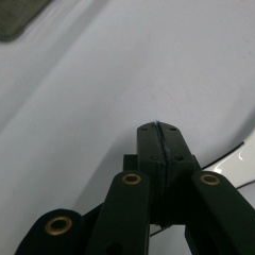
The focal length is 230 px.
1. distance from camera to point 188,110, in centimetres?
Around 12.8 centimeters.
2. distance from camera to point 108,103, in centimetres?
Around 12.8 centimeters.
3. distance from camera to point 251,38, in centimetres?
Around 14.8 centimeters.
